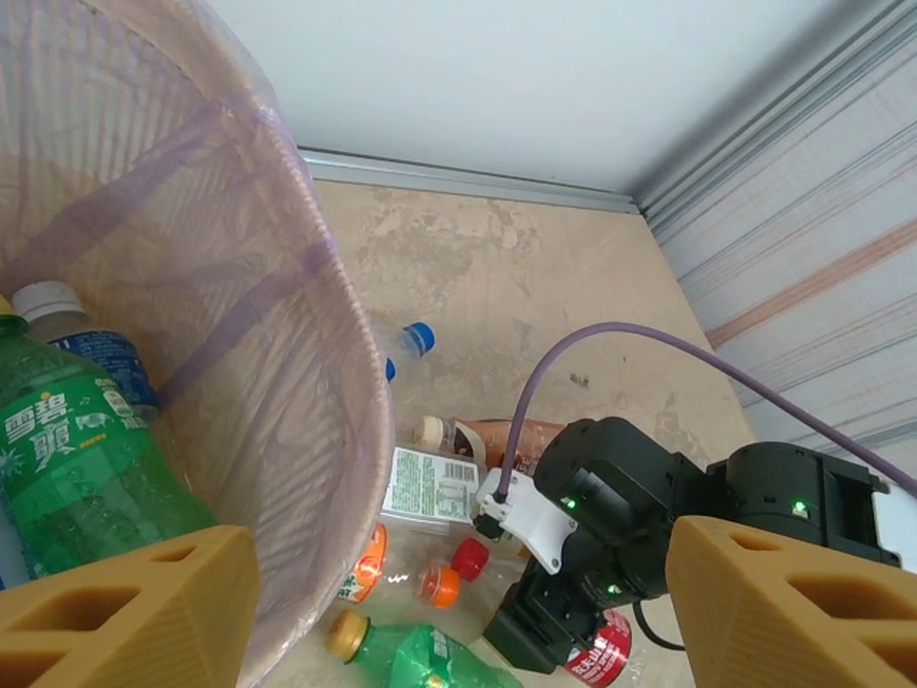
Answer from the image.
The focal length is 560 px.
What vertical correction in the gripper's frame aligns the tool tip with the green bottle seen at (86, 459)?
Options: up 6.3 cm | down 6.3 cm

down 6.3 cm

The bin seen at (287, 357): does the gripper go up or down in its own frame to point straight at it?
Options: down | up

down

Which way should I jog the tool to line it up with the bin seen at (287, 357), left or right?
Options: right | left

left

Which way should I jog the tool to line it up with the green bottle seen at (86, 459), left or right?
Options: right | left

left

